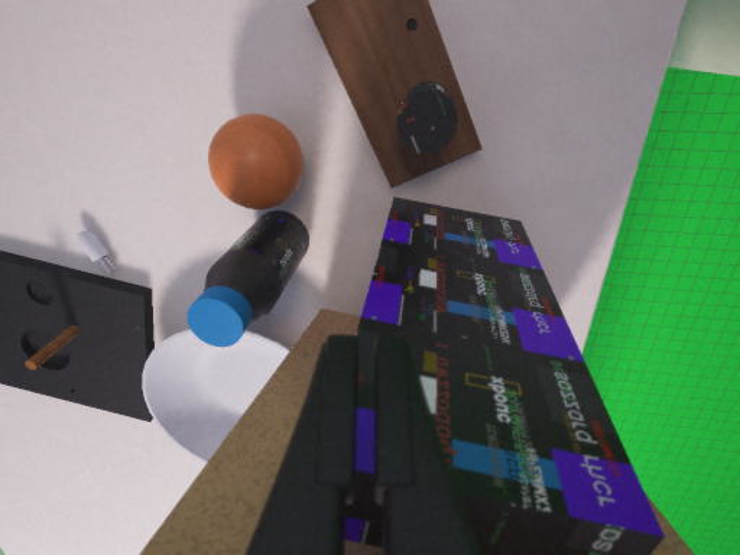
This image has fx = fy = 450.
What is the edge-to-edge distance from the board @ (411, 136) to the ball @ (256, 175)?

1.5 inches

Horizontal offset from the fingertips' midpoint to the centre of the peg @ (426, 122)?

1.1 inches

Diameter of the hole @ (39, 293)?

0.9 inches

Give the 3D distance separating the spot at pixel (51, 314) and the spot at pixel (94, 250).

3.4 inches

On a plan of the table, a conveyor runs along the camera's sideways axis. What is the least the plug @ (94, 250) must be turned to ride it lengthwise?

66°

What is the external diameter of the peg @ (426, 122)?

1.2 inches

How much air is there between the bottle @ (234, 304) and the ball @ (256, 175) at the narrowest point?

0.5 inches

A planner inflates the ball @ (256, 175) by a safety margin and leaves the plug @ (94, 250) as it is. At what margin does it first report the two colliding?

5.3 inches

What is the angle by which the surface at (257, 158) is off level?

30°

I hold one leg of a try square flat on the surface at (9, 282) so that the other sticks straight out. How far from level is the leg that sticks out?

90°

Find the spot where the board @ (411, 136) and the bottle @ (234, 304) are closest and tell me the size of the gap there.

2.8 inches

